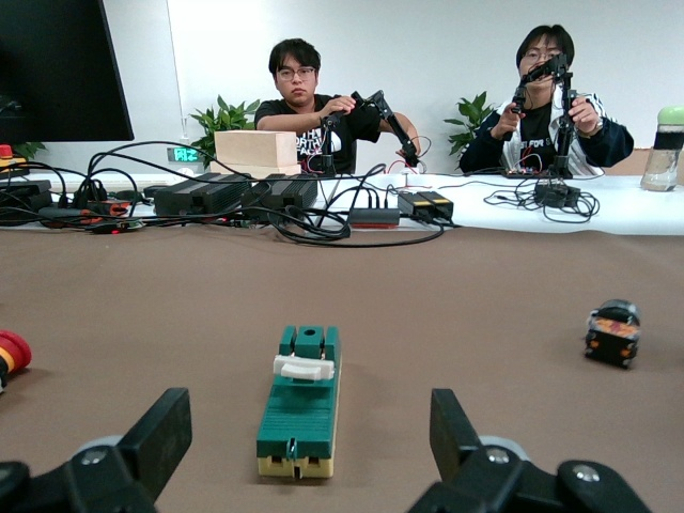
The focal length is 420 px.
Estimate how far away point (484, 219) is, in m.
0.828
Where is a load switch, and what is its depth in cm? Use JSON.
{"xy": [301, 400], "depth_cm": 26.4}
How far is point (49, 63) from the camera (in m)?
0.805
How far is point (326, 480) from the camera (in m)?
0.244
